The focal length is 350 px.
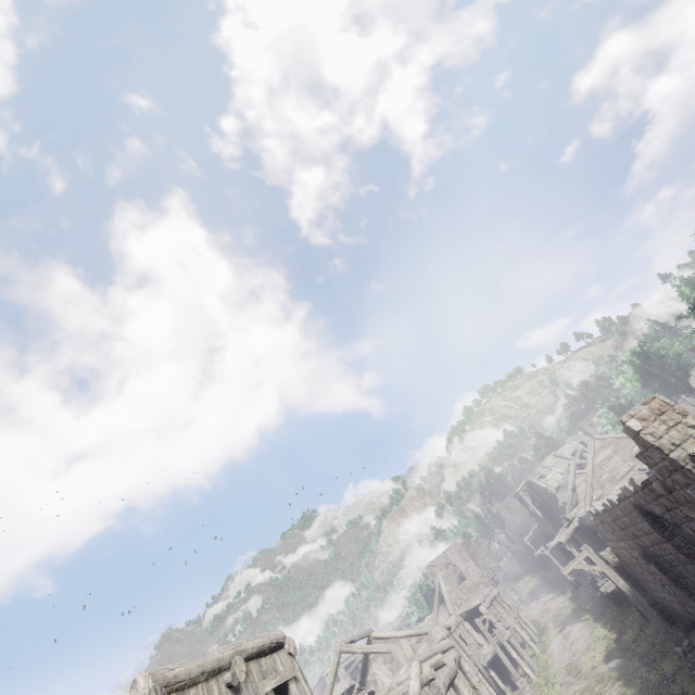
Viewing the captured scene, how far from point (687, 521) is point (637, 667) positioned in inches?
435

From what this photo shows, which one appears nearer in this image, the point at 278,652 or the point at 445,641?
the point at 278,652

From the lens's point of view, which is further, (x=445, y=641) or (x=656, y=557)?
(x=445, y=641)

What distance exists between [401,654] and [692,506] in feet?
52.5

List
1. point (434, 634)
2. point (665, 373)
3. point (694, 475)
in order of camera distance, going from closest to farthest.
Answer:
point (694, 475)
point (434, 634)
point (665, 373)

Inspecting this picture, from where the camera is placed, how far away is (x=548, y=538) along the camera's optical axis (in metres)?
47.5

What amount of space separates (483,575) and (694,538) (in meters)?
44.8

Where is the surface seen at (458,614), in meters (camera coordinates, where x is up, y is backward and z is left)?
(-23.03, -30.02, -9.61)

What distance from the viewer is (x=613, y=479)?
2444 cm

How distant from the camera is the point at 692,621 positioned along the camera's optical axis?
49.7 feet

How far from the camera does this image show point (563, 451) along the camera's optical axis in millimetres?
44562

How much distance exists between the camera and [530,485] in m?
46.8

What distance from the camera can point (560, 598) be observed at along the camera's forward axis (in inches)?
1555

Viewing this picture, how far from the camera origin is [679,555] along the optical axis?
40.5 ft

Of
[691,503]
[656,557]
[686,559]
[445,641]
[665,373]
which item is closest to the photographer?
[691,503]

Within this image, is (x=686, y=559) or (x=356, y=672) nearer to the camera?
(x=686, y=559)

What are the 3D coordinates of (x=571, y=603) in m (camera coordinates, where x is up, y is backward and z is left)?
(-25.92, -35.22, -22.73)

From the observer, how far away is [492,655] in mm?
26797

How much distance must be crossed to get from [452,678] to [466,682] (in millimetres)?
9900

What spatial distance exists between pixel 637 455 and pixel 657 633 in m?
15.1

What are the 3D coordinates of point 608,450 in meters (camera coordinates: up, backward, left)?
(-7.46, -25.27, -18.99)

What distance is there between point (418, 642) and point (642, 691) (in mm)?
14360

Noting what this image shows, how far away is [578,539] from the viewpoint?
33156 mm
